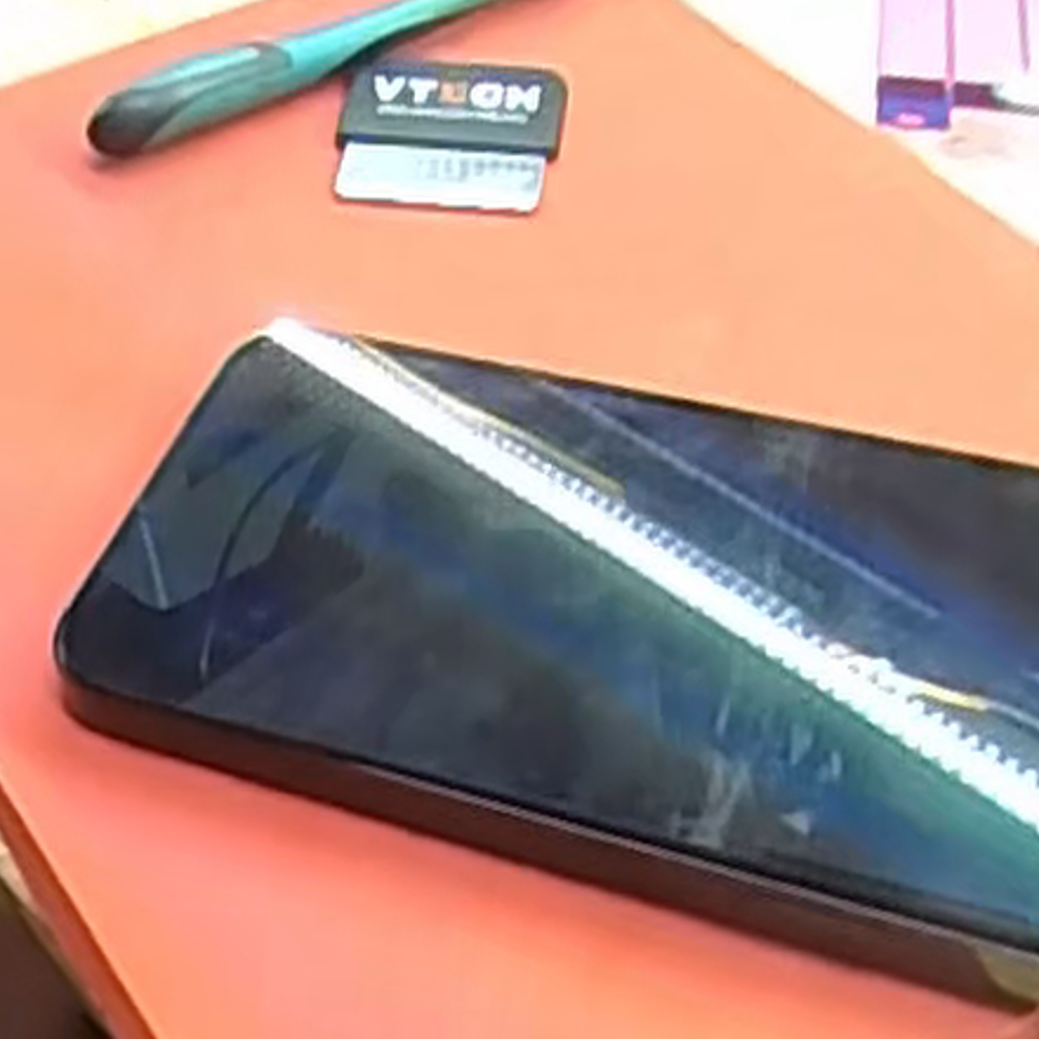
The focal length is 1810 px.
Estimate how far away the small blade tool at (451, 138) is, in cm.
32.4
